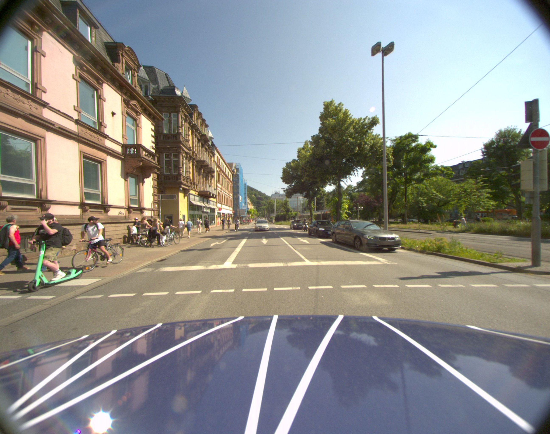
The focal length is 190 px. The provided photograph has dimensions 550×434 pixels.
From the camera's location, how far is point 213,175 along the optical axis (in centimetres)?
3576

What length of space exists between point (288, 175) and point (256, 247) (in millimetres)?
19590

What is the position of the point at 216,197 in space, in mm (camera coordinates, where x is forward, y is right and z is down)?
(32314, -9976, -3556)

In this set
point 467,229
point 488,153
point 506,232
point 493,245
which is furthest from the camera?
point 488,153

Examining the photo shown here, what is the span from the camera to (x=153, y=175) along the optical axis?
51.3 feet

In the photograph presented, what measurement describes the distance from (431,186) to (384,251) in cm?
5247

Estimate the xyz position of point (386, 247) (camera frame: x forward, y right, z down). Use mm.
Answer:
(8255, 4720, 1220)

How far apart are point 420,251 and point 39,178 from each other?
1614 cm

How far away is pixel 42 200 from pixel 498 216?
3456 inches

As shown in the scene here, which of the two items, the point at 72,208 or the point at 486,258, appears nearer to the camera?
the point at 486,258

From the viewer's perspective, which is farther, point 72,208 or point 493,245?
point 493,245

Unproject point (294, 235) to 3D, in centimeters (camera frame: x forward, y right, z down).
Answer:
(1756, 170, 152)

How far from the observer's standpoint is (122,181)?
12147 millimetres

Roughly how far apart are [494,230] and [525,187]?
15.4 meters

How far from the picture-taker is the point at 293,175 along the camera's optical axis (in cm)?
2882

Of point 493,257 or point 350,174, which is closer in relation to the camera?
point 493,257

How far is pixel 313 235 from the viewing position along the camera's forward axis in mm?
17691

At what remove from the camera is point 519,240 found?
12376 mm

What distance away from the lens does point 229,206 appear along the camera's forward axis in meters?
52.5

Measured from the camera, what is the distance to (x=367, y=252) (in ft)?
29.3

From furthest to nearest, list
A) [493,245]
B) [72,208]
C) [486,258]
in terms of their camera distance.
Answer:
[493,245], [72,208], [486,258]

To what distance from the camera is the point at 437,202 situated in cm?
5447

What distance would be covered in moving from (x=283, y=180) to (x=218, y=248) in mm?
19239
